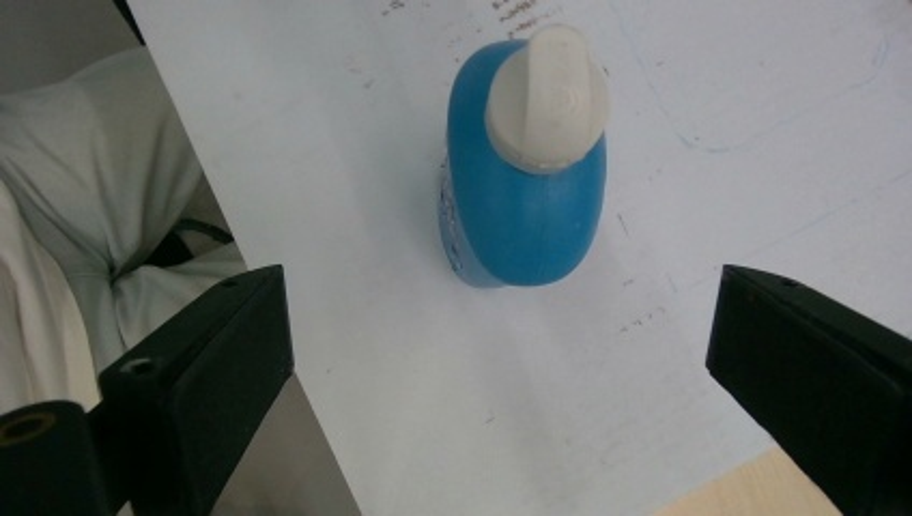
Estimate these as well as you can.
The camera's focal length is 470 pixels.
Input: From this photo, how wide is the white cap?
1: 0.012 meters 2: 0.053 meters 3: 0.019 meters 4: 0.032 meters
Output: 4
